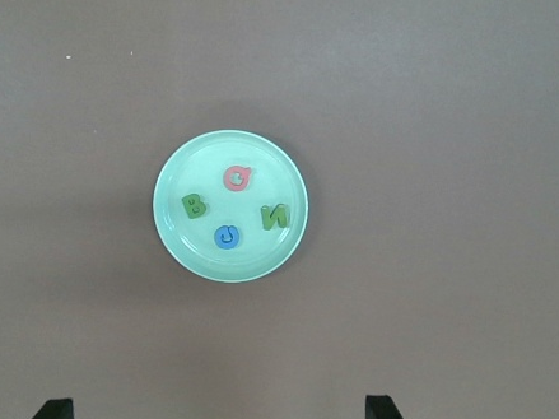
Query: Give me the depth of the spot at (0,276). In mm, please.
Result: 671
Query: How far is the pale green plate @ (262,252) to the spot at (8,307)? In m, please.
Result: 0.377
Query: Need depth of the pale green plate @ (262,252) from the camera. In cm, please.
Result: 65.7
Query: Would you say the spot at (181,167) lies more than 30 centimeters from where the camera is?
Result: yep
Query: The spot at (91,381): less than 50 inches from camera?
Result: yep
